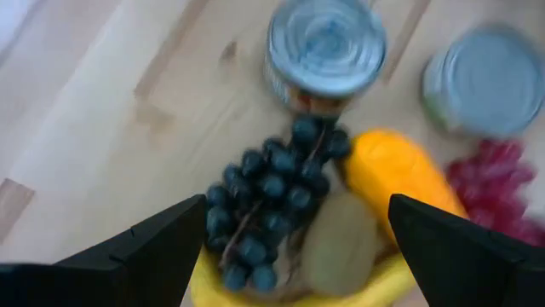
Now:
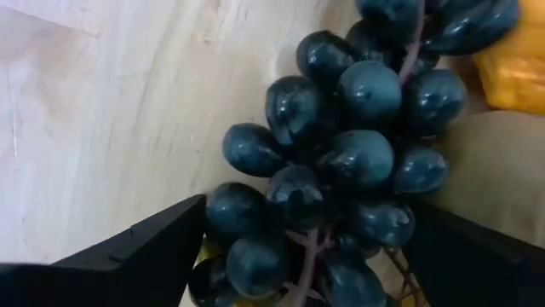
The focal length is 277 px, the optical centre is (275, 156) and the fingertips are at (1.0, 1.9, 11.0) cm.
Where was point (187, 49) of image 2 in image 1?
[217, 134]
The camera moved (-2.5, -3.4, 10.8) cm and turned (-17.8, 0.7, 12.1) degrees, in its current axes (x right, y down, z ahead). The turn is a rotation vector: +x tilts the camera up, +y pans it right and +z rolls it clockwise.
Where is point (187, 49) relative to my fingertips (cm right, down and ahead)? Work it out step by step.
Same point in image 1: (217, 134)
Lens distortion: small, but the parallax is too slight for a reliable depth
Depth ≈ 9.4 cm
Right of the camera = (x - centre x) * depth / focal length = (187 - 275) * 9.4 / 277 = -3.0 cm
Down from the camera = (y - centre y) * depth / focal length = (49 - 156) * 9.4 / 277 = -3.6 cm
From the fingertips = (right, down, depth) - fingertips = (-3.0, -3.6, 9.4) - (1.0, 1.9, 11.0) = (-4.0, -5.5, -1.6) cm
Would the fingertips close on that exact spot? no
